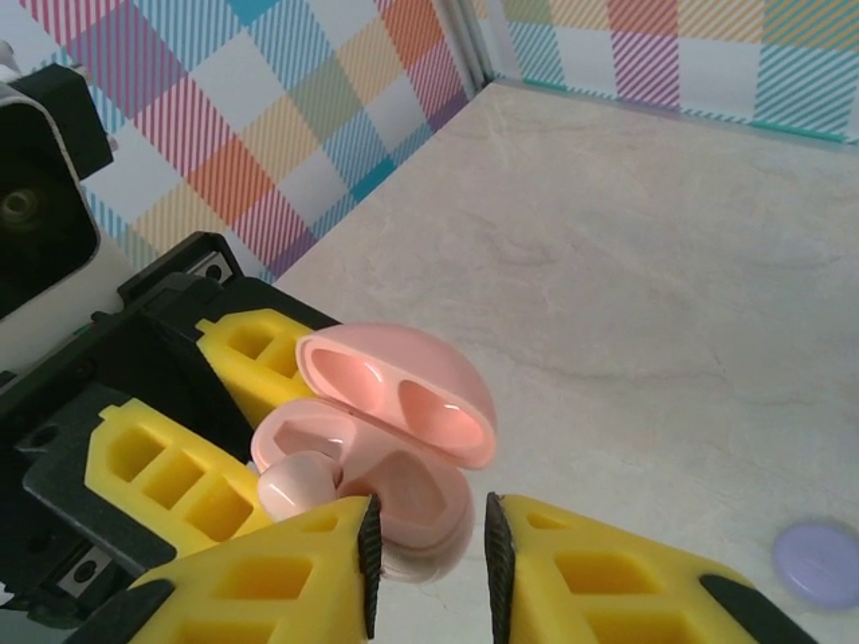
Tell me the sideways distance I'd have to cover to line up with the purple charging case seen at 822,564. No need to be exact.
right by 239 millimetres

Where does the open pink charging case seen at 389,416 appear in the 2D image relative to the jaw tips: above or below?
above

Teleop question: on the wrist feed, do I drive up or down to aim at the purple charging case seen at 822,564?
down

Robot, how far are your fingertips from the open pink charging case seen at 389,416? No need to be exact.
about 25 millimetres

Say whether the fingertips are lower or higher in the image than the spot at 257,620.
higher

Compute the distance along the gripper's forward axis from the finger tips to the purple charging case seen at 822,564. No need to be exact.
about 153 millimetres

